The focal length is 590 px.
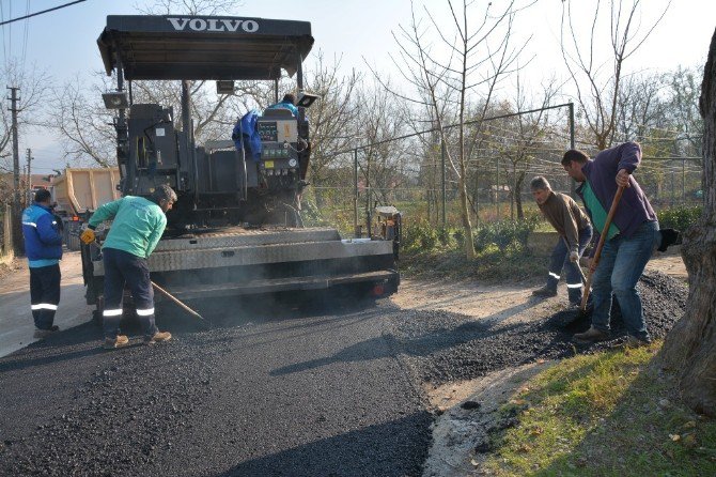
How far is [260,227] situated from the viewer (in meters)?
7.20

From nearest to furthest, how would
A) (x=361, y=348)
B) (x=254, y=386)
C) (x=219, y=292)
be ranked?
1. (x=254, y=386)
2. (x=361, y=348)
3. (x=219, y=292)

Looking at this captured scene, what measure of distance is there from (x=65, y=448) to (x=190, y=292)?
2.59m

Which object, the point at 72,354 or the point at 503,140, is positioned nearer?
the point at 72,354

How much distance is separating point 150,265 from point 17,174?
21.4 m

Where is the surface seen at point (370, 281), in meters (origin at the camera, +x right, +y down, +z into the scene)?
(0.14, 0.48, 6.53)

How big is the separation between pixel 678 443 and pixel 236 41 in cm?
588

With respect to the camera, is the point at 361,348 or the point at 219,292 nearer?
the point at 361,348

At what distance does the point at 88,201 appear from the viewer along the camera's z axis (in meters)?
18.3

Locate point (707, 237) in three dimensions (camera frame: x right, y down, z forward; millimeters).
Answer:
(1765, -3, 2975)

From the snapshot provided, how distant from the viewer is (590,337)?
4574 mm

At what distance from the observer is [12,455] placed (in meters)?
3.22

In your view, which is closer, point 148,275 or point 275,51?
point 148,275

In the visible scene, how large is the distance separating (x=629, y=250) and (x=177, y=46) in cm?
527

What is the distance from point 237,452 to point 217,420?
0.49 m

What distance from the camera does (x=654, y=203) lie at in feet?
52.1

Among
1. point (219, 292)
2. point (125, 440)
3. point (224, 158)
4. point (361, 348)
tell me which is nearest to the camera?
point (125, 440)

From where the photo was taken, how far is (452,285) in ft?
26.9

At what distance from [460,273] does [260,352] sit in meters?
4.46

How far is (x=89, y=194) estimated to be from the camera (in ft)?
60.0

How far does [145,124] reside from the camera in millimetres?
6434

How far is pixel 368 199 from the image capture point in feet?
34.3

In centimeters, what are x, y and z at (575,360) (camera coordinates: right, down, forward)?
(148, 83, 400)
